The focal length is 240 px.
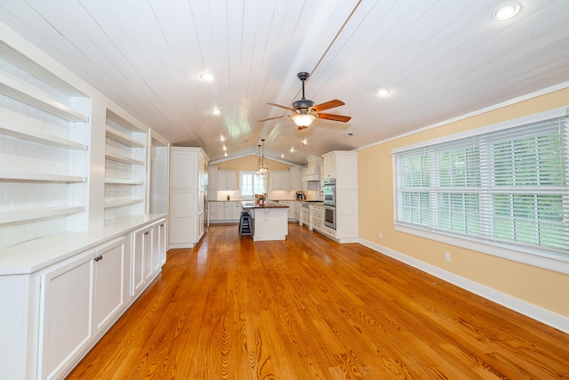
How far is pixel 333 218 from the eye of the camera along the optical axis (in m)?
5.83

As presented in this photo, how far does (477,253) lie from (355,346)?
2.21 m

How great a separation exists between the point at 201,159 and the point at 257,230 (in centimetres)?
221

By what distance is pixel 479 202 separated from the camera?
3.03m

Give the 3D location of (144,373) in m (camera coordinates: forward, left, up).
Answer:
(1.65, 0.98, -1.28)

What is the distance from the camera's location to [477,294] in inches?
116

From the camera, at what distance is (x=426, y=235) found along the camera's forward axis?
150 inches

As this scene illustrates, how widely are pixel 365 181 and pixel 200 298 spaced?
4199 mm

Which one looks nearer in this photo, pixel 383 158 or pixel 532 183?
pixel 532 183

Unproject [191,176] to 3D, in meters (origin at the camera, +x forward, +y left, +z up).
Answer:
(5.23, 2.06, 0.30)

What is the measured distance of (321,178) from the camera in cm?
746

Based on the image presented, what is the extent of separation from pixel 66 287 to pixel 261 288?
2.04 meters

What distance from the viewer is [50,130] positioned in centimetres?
203

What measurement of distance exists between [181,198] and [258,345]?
13.0ft

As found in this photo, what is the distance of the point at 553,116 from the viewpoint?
2.26 metres

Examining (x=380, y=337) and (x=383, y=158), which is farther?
(x=383, y=158)

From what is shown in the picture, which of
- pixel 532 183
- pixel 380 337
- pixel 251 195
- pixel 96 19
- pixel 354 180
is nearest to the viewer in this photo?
pixel 96 19

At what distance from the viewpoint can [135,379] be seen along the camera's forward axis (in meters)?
1.60

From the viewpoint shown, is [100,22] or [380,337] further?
[380,337]

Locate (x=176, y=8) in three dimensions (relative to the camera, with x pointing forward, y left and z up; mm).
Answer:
(1593, 728, 1222)

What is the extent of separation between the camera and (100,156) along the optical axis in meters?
2.45

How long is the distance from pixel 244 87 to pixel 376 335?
10.2 ft

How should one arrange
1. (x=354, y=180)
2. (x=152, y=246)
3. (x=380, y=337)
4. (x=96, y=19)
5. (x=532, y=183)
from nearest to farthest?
(x=96, y=19) < (x=380, y=337) < (x=532, y=183) < (x=152, y=246) < (x=354, y=180)
